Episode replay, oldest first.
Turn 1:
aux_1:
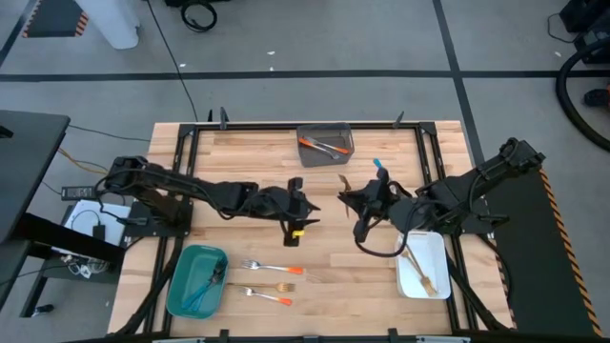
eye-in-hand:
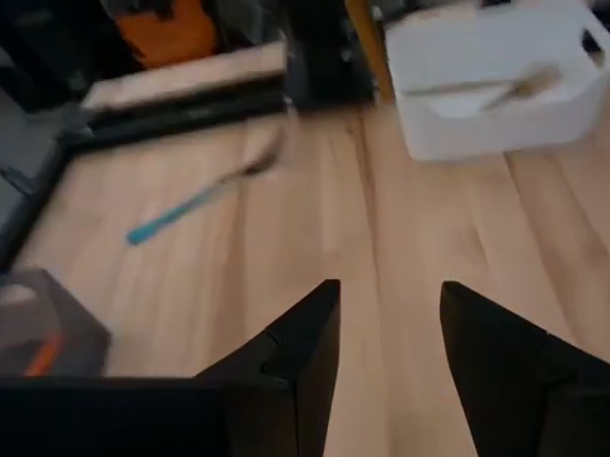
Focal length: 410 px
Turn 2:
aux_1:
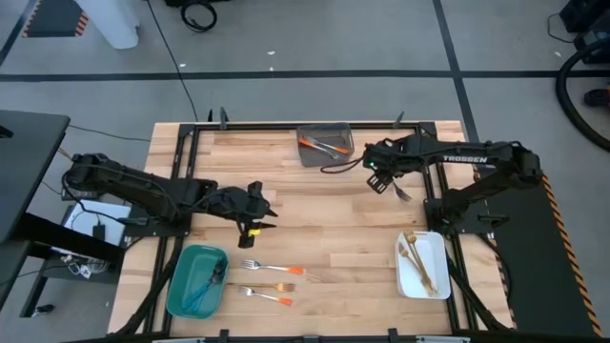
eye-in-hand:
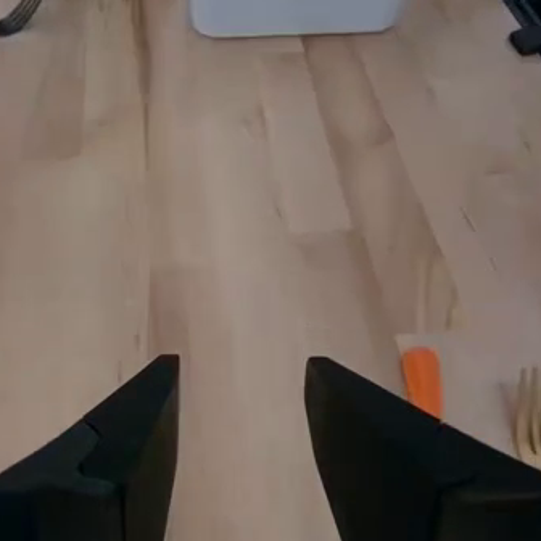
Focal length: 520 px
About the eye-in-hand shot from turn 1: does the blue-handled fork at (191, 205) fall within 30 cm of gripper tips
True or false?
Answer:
false
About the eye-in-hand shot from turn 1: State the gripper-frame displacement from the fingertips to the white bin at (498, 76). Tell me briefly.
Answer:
That's 13.8 cm to the right, 6.3 cm up and 37.9 cm forward.
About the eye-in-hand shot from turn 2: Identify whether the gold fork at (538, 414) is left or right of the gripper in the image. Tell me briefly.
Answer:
right
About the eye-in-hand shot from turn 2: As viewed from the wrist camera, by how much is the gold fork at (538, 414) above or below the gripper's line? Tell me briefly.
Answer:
9.9 cm down relative to the gripper axis.
